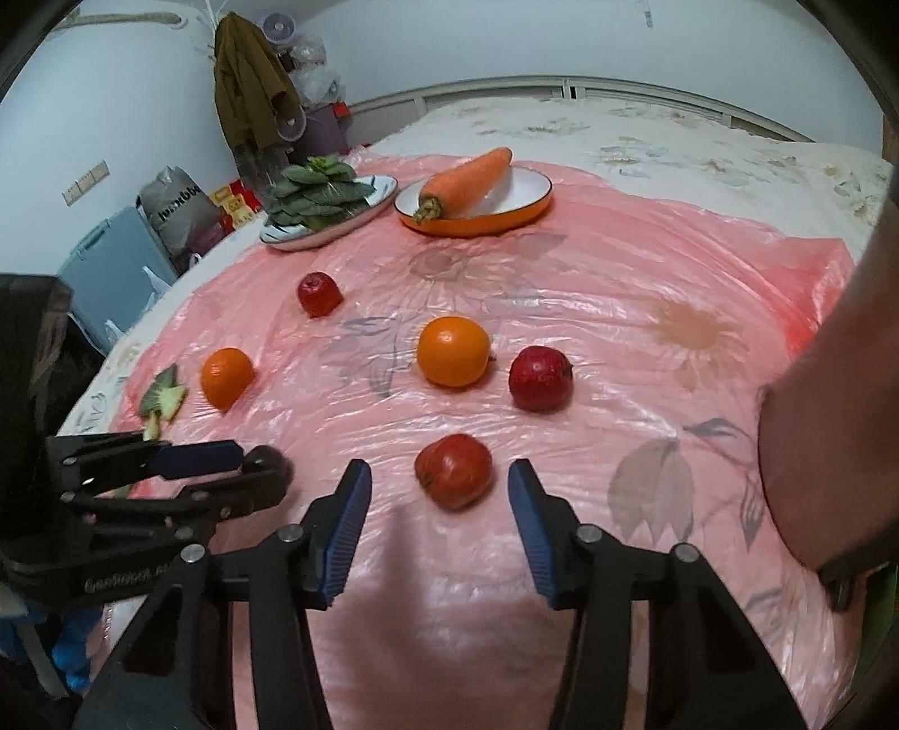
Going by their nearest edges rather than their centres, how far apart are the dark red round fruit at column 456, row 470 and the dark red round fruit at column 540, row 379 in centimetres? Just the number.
3
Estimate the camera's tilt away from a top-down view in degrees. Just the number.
42
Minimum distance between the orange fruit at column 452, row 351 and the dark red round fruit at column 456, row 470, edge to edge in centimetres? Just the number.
4
